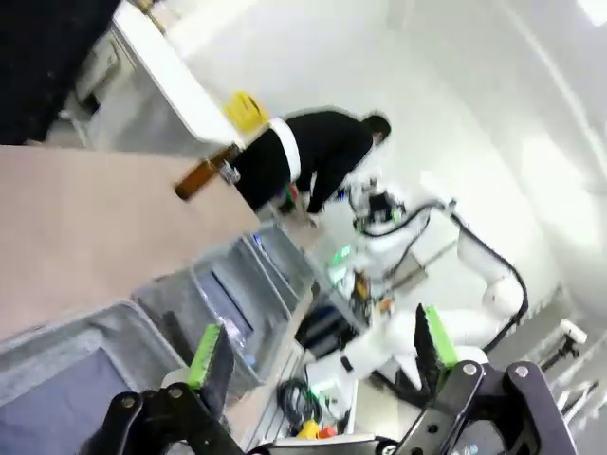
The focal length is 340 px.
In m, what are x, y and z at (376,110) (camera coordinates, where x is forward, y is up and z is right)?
(3.089, 1.168, 0.689)

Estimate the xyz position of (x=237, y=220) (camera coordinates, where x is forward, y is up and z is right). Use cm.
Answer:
(105.6, 3.9, -20.6)

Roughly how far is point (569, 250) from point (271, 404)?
312.2 cm

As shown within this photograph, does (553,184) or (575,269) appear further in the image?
(575,269)

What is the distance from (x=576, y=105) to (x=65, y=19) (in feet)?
7.518

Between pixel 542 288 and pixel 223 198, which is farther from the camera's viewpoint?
pixel 542 288

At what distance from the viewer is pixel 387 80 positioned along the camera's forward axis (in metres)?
3.010

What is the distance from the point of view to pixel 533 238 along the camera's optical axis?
301.8 centimetres

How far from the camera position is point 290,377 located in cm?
98.9

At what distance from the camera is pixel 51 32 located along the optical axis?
0.361m

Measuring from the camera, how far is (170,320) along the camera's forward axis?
0.460m

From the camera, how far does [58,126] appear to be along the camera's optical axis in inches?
70.46

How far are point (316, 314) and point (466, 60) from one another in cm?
229.3

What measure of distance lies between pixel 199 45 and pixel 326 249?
1723 millimetres

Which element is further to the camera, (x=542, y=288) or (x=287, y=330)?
(x=542, y=288)

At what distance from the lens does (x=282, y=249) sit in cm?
110.2

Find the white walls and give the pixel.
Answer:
[333,57]

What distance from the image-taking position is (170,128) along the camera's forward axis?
7.448 feet
